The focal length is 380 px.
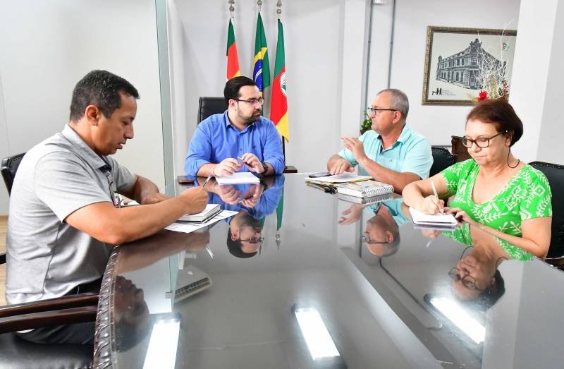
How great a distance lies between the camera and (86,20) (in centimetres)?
368

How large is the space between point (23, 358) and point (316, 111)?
429 cm

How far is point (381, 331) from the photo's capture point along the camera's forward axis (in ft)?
2.11

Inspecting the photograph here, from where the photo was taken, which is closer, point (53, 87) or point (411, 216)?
point (411, 216)

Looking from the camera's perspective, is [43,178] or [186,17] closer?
[43,178]

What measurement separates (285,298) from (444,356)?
299 millimetres

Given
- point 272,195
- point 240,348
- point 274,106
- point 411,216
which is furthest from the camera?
point 274,106

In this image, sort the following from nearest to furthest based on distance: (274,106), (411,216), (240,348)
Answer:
(240,348) → (411,216) → (274,106)

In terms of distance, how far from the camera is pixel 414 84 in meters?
4.97

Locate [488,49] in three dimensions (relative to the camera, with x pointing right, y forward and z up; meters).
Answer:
(2.70, 5.03, 1.76)

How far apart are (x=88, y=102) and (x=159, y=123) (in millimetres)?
2810

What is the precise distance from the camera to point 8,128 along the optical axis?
374 cm

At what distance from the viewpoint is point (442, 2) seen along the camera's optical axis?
15.7ft

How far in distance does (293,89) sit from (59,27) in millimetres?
2542

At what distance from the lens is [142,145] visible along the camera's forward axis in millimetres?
3904

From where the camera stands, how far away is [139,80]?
382cm

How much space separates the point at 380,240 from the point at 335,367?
64 cm

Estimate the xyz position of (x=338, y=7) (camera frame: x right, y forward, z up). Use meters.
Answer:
(0.68, 4.64, 2.14)

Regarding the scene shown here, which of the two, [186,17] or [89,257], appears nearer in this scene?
[89,257]

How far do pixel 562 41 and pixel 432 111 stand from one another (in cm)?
292

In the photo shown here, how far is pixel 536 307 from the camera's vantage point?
0.74 m

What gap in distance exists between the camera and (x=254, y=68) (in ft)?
14.7

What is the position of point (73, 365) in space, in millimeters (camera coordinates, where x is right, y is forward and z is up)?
(-508, 937, -442)
